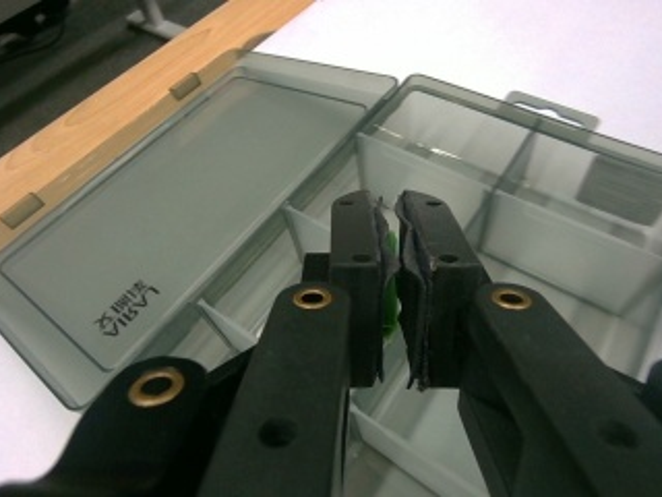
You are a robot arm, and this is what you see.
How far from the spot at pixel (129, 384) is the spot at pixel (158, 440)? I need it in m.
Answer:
0.012
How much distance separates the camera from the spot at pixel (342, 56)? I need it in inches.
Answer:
11.9
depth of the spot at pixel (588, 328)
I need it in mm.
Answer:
175
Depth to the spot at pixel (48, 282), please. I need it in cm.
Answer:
21.6
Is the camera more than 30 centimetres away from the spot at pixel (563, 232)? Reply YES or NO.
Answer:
NO
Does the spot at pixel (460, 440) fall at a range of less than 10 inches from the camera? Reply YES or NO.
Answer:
YES
